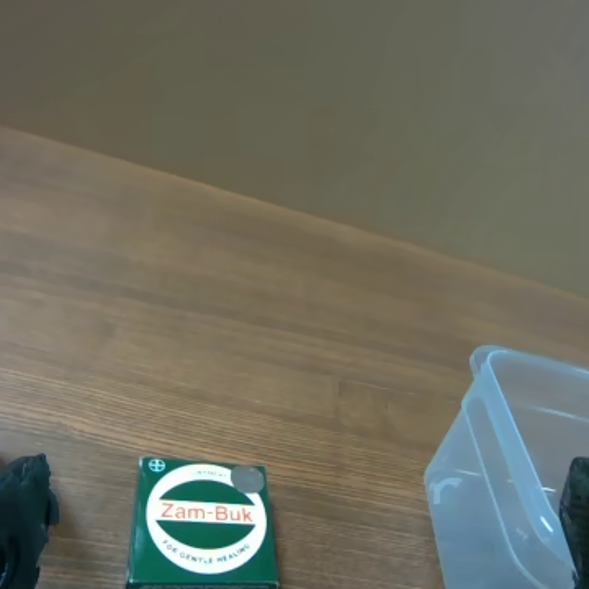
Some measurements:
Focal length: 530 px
Operator: Suppose a toy car drives from the green Zam-Buk box at pixel (202, 526) straight to the photo's right side. Does it have to cross the middle of the photo?
Robot: yes
Operator: Ignoring the half of the frame that the green Zam-Buk box at pixel (202, 526) is missing from, which half remains to look at, right or left?
Robot: left
